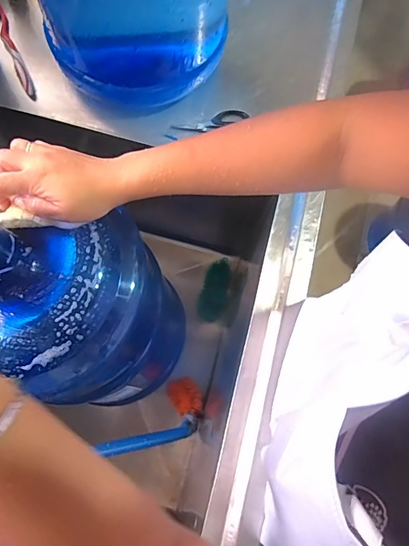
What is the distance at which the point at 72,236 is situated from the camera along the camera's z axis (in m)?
0.403

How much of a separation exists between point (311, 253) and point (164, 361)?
0.338m

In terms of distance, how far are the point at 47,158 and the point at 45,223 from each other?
63 millimetres

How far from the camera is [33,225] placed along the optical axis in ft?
1.299

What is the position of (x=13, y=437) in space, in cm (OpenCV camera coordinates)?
(-10.2, 8.7, 21.1)

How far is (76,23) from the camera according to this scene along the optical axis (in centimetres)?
49.4

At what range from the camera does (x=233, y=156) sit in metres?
0.375

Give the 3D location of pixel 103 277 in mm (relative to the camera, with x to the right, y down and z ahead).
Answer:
(-101, 5, 397)

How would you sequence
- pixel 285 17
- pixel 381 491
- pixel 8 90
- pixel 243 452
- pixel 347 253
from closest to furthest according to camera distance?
pixel 381 491 → pixel 243 452 → pixel 8 90 → pixel 285 17 → pixel 347 253

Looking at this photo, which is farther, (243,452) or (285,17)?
(285,17)

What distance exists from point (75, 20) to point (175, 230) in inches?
18.74

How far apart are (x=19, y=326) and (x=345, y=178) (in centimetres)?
32.8

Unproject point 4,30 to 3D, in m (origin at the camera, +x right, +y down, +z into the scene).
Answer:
(-0.307, -0.371, 0.589)

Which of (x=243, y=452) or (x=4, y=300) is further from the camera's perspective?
(x=243, y=452)

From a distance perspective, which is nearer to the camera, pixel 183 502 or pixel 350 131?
pixel 350 131

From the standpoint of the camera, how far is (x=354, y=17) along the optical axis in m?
0.633

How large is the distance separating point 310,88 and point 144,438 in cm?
60.3

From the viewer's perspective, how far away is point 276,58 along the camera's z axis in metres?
0.674

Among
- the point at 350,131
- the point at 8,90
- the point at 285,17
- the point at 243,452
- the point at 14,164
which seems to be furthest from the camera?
the point at 285,17

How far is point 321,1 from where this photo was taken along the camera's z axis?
67.9cm

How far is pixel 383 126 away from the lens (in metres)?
0.335

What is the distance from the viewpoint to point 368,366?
10.32 inches

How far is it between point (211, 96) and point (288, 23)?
19.6 centimetres
